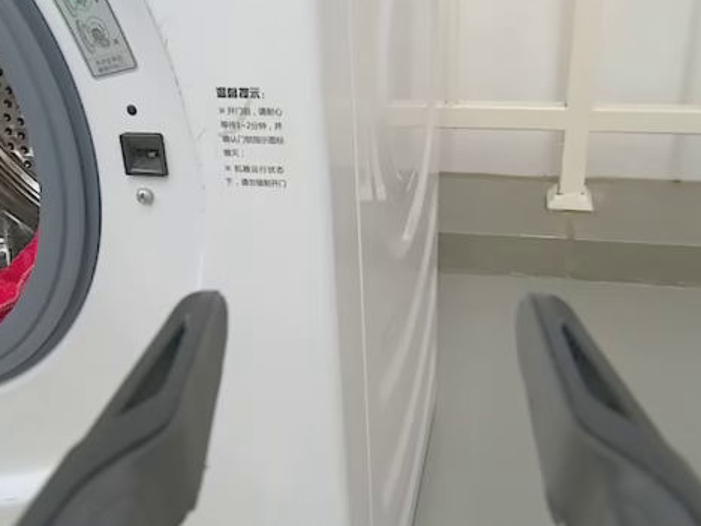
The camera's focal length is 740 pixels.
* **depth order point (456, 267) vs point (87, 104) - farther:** point (456, 267)
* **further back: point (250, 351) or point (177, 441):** point (250, 351)
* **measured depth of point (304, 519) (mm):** 419
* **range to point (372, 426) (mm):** 448
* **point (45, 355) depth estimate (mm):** 436
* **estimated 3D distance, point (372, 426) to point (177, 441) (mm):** 378
